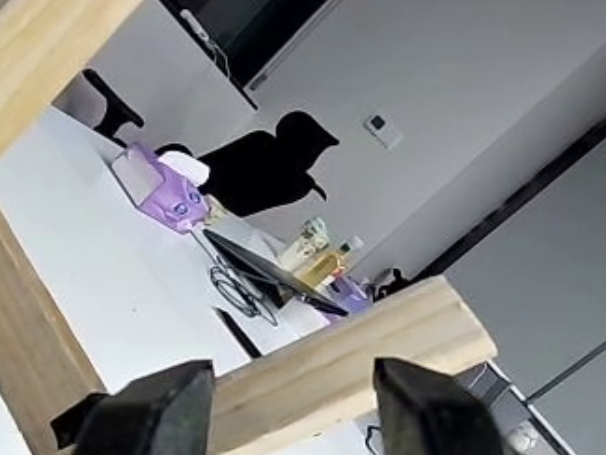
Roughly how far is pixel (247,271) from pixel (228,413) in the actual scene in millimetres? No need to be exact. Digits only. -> 796
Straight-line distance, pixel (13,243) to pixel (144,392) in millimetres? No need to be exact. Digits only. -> 117
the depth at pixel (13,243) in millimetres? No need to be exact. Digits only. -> 174
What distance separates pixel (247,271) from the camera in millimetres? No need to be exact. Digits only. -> 909
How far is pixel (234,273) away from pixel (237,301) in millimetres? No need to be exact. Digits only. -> 89
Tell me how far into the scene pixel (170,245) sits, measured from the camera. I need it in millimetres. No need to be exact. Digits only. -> 752
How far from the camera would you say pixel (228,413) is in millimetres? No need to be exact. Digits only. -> 118
